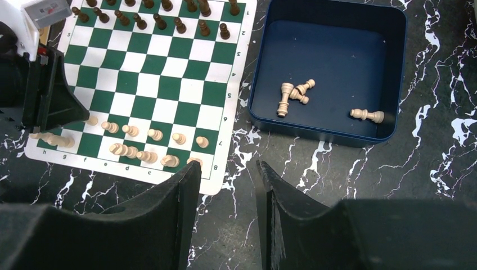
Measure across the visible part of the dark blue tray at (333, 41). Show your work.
Actual span ≈ 19.7 cm
Edge pixels: (257, 62), (401, 80)
Span in the image = √((401 − 257)² + (80 − 62)²) = 145 px
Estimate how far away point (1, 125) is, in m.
0.412
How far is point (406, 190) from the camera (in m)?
0.330
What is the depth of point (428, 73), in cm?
35.5
